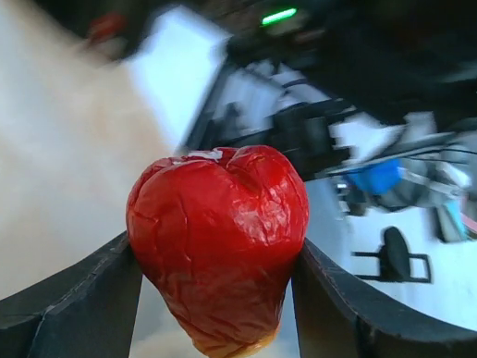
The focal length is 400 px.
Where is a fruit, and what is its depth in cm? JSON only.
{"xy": [217, 239], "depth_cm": 10.7}
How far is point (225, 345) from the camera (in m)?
0.136
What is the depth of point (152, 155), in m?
0.377
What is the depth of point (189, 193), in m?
0.106
